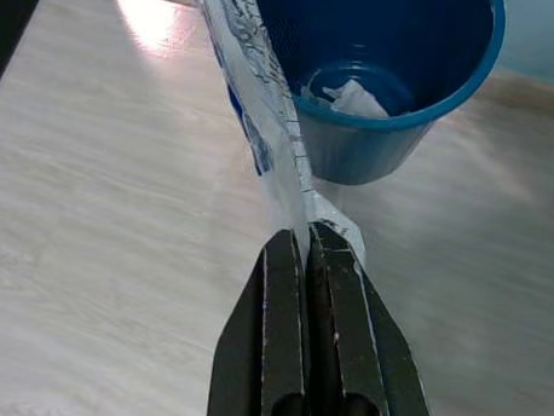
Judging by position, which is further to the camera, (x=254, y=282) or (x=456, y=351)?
(x=456, y=351)

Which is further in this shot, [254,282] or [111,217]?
[111,217]

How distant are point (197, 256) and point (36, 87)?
0.44 meters

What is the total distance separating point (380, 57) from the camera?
78.7 centimetres

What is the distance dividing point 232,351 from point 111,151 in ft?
2.67

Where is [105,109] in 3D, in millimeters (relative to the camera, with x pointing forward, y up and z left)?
(852, 174, 301)

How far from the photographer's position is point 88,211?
802mm

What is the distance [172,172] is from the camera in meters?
0.81

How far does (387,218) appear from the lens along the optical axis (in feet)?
2.53

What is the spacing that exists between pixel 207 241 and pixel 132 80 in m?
0.33

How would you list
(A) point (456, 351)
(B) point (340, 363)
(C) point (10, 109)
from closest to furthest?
(B) point (340, 363)
(A) point (456, 351)
(C) point (10, 109)

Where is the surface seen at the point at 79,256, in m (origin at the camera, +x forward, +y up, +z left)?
(0.781, -0.078, 0.316)

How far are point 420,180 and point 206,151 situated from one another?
35.1cm

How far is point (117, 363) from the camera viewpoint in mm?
729

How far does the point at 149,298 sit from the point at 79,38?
1.657 feet

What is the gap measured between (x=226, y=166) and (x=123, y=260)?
222mm

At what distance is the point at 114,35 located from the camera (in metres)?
0.89

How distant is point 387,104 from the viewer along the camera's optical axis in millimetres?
805

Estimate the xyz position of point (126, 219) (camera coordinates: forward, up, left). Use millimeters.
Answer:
(792, -18, 244)

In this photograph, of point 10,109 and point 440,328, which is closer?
point 440,328

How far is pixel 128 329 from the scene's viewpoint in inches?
29.18

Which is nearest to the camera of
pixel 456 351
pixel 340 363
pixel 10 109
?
pixel 340 363

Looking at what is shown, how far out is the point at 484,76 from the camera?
50.8 centimetres
